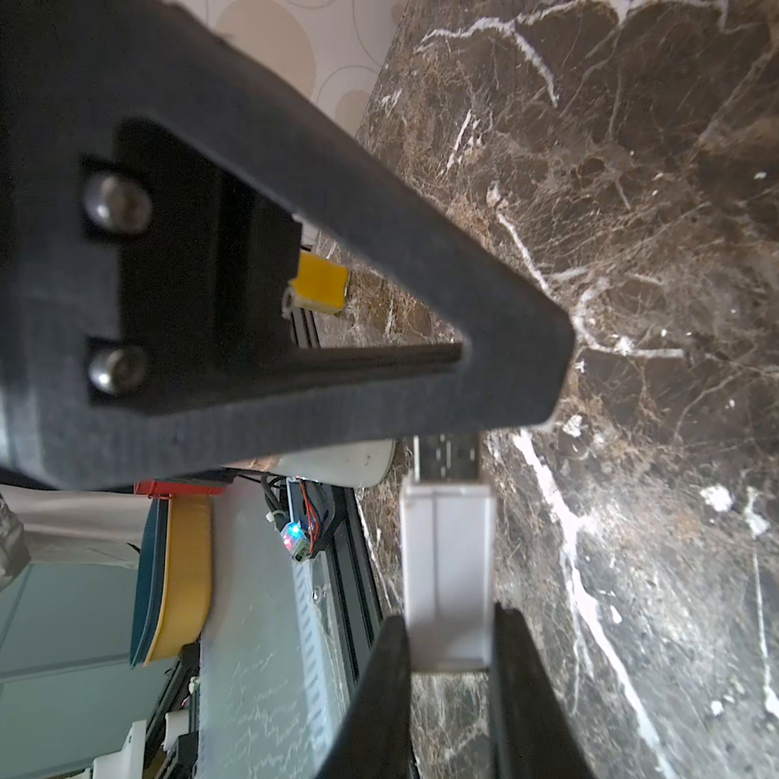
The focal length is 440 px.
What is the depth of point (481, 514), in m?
0.08
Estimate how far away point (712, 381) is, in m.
0.15
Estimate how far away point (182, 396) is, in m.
0.07
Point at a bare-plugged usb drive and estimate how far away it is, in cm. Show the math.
Position in the image: (448, 504)
Edge pixels: (401, 552), (493, 552)
Span in the image = 493 - 401 = 92 px
Actual span ≈ 1.7 cm
Distance from the camera = focal length * actual span / span in the image = 440 * 1.7 / 92 = 8.1 cm
